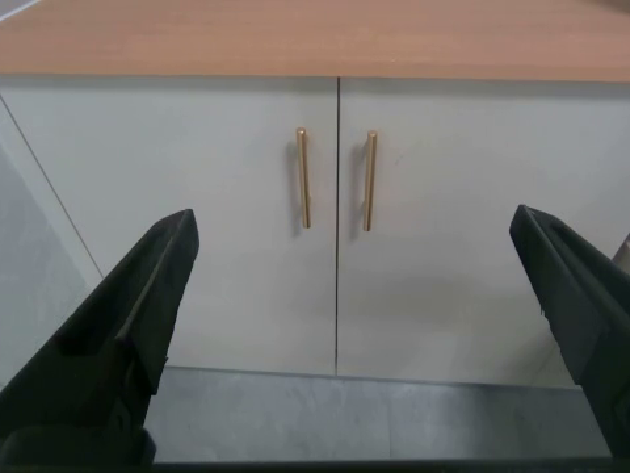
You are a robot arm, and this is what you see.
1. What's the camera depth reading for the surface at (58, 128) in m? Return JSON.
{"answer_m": 0.511}
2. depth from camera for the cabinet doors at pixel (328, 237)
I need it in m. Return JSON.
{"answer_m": 0.604}
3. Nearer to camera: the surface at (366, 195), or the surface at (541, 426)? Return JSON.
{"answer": "surface at (366, 195)"}
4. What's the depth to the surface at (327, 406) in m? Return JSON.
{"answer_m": 0.928}
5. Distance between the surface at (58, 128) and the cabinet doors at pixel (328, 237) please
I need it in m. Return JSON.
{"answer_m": 0.366}
